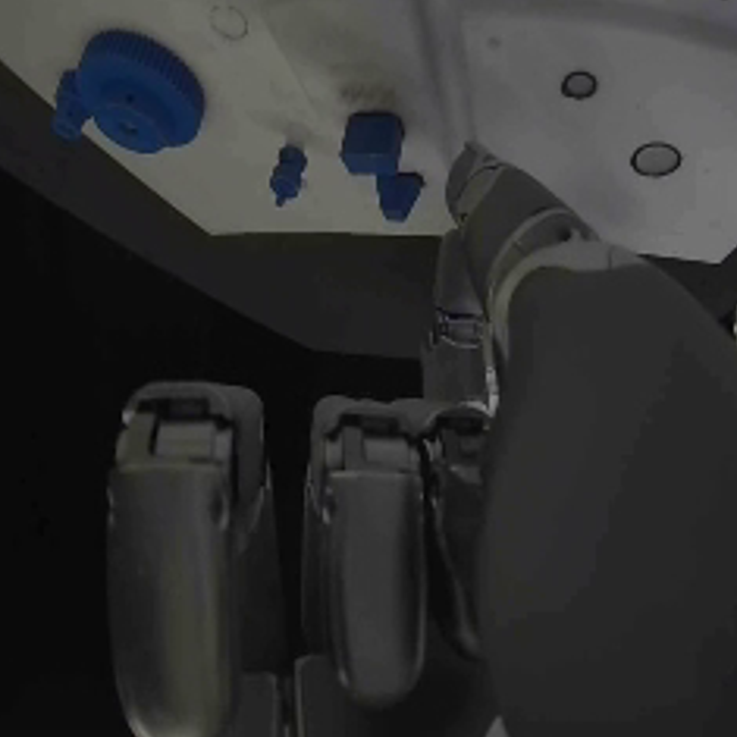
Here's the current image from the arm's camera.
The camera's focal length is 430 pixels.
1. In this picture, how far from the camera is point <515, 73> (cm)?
12.3 cm
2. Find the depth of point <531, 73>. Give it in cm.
12.1 cm
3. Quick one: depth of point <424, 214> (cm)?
23.9 cm
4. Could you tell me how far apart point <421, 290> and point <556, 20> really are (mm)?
284 mm
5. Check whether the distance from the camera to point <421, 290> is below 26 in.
Yes
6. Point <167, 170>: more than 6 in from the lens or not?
Yes
